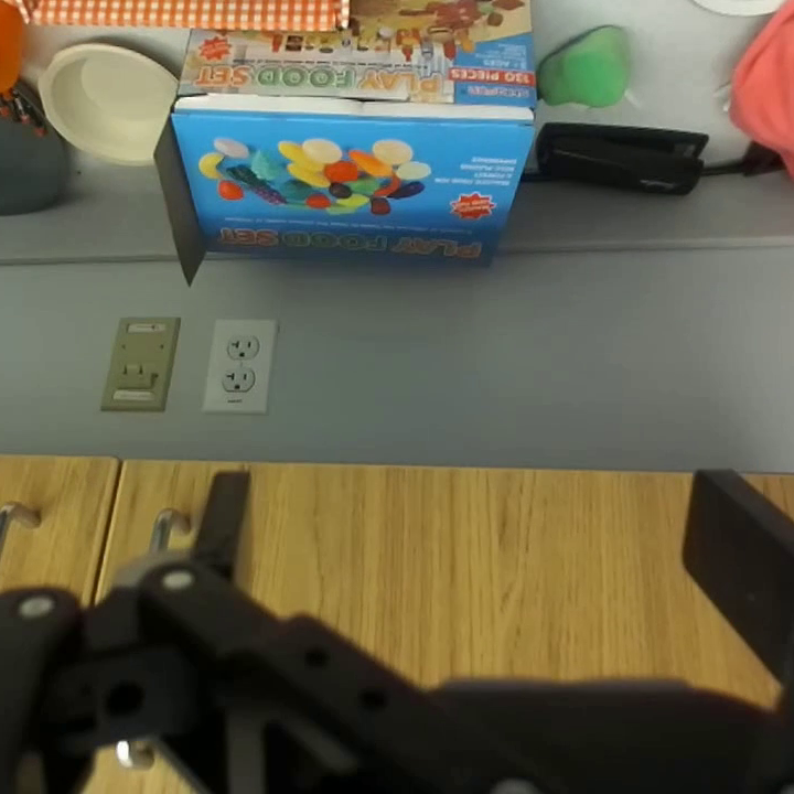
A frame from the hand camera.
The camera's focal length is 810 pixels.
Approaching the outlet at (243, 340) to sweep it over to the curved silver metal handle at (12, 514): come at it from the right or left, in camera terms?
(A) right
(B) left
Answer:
A
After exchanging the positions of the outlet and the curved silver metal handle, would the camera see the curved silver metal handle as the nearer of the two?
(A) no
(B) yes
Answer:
A
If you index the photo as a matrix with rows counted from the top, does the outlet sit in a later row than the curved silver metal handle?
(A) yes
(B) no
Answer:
B
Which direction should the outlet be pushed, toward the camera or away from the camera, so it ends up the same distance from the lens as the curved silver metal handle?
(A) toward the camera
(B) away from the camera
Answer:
A
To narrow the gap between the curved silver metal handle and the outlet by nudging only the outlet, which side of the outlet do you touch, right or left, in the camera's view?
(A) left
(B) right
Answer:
B
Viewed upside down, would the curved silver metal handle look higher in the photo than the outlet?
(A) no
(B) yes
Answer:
B
